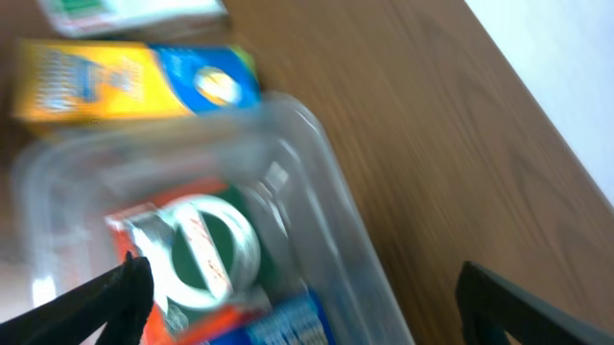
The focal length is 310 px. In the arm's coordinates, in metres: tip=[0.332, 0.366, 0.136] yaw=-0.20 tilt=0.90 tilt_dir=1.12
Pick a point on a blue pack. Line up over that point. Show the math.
Blue pack: pixel (289, 327)
Where the gripper would land: (251, 298)
Offset right in the image ≈ 0.024 m
Offset up in the image ≈ -0.016 m
Image right, in the arm's axes = (cos(yaw), sin(yaw)) = (cos(-0.20), sin(-0.20)) = (0.980, -0.199)
Image up, in the arm's axes = (-sin(yaw), cos(yaw)) = (0.199, 0.980)
Move = offset right * image right + offset up * image up = 0.024 * (0.980, -0.199) + (-0.016) * (0.199, 0.980) = (0.020, -0.020) m
New position = tip + move = (0.332, 0.366) + (0.020, -0.020) = (0.352, 0.346) m
Distance to move = sqrt(0.020^2 + (-0.020)^2) = 0.028 m
Lined up already (within 0.02 m)? 0.028 >= 0.02, so no
